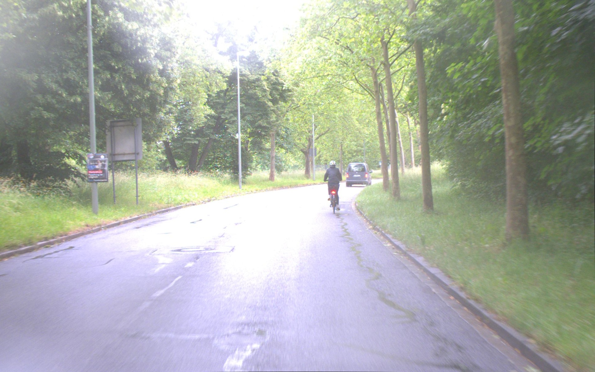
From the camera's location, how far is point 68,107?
117 ft

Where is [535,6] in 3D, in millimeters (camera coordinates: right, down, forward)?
(4258, -3113, 18886)

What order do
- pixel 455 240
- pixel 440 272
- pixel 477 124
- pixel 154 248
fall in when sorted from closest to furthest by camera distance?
pixel 440 272
pixel 455 240
pixel 154 248
pixel 477 124

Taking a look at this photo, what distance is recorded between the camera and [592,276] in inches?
470

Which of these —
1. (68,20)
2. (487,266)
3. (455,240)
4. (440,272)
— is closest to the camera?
(487,266)

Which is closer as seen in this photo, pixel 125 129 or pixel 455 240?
pixel 455 240

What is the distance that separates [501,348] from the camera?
9.34 m

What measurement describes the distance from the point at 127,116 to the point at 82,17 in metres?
7.38

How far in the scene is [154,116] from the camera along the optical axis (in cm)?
4054

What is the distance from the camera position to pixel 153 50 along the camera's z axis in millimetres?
37594

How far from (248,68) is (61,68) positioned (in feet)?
129

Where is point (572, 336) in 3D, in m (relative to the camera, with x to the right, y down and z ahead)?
(2.14, 1.18, 8.22)

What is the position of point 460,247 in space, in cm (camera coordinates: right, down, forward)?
(273, 108, 1754)

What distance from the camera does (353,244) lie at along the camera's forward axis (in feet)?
71.1

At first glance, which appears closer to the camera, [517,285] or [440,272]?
[517,285]

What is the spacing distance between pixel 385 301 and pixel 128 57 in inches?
1154

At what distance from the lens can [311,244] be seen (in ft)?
70.4

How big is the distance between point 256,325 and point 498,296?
2594 millimetres

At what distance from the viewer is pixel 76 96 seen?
1416 inches

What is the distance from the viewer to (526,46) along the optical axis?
1608 cm

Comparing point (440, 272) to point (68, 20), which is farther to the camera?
point (68, 20)

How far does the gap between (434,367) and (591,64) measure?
32.8 ft

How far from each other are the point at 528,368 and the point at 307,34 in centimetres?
3818
